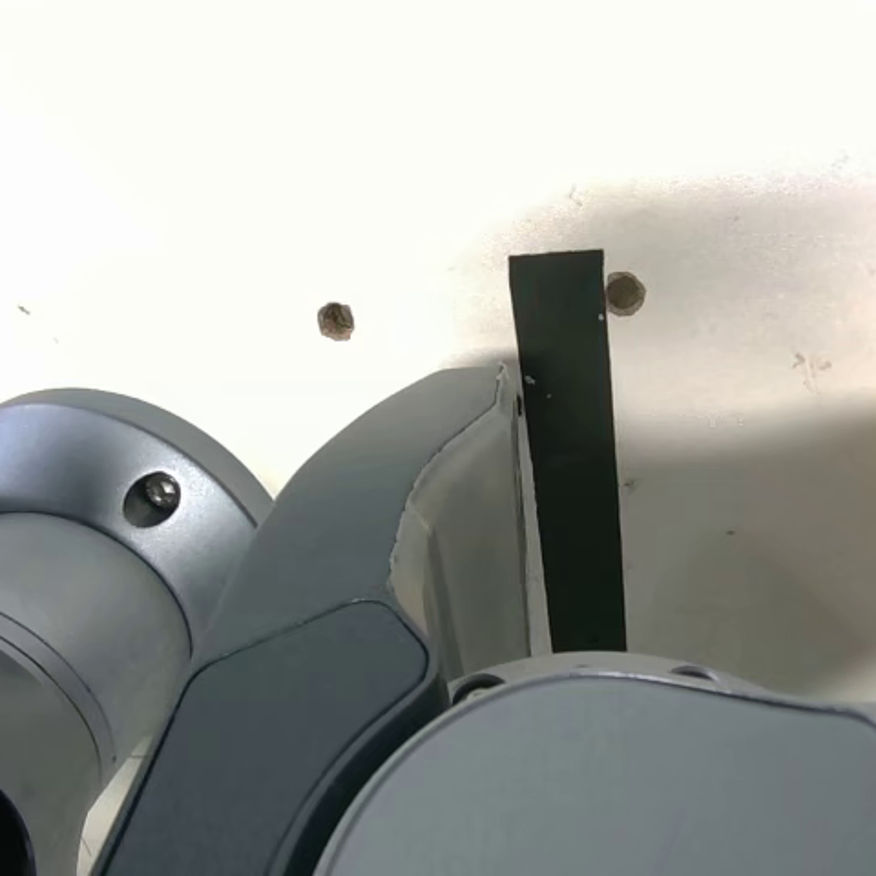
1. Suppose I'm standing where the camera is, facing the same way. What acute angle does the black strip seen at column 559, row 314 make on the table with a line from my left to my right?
Around 81°.
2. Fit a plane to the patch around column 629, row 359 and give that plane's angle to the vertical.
Around 90°.
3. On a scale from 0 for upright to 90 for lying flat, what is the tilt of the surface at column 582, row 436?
Around 90°.
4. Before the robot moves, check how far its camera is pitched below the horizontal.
Around 63°.
